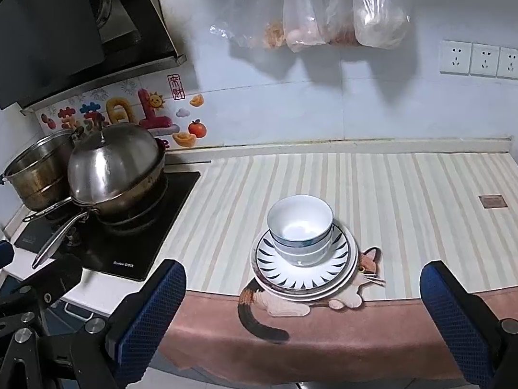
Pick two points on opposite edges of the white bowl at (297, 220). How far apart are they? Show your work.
Real span ≈ 11.2 cm
Edge pixels: (267, 219), (332, 223)
Span in pixels = √((332 - 267)² + (223 - 219)²) = 65 px
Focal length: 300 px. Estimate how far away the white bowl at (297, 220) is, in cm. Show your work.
Depth = focal length · real span / span in pixels = 300 · 11.2 / 65 = 51.7 cm
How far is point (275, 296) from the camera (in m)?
0.503
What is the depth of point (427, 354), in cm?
40.7
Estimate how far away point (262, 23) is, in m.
0.562
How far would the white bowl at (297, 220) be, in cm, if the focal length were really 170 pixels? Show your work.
Depth = focal length · real span / span in pixels = 170 · 11.2 / 65 = 29.3 cm
